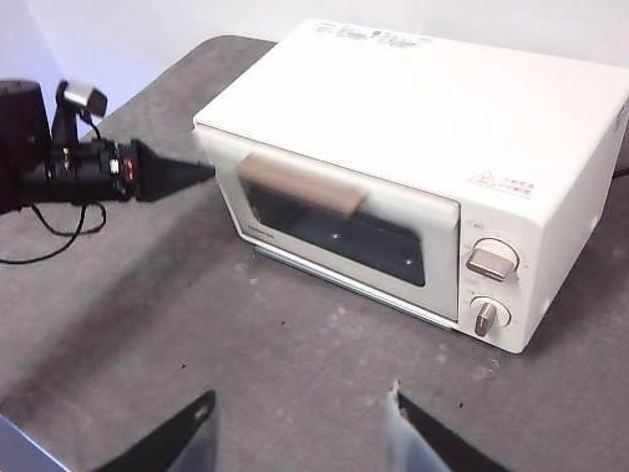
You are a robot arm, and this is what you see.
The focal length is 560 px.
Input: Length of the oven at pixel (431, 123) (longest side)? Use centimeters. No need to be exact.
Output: 40 centimeters
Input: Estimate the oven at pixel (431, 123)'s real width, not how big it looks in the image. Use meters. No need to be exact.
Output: 0.27 meters
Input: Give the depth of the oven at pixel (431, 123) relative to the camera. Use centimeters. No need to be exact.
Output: 49 centimeters
